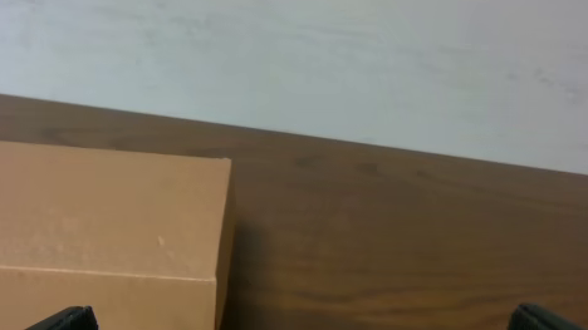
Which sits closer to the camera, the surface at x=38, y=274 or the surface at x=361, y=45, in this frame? the surface at x=38, y=274
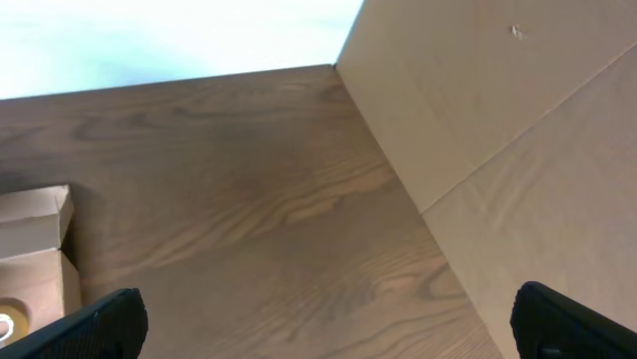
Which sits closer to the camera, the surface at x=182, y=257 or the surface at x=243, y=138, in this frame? the surface at x=182, y=257
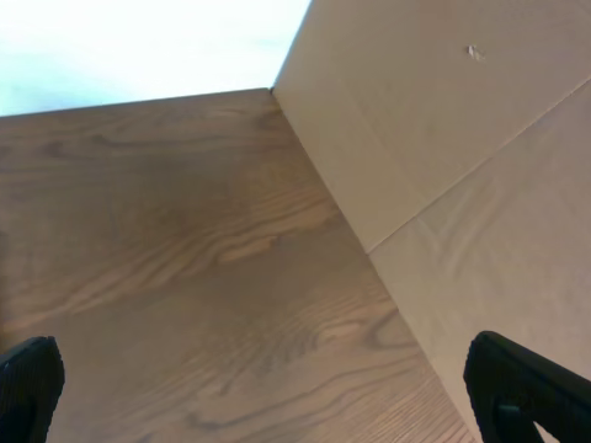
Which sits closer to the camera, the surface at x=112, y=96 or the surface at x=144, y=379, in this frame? the surface at x=144, y=379
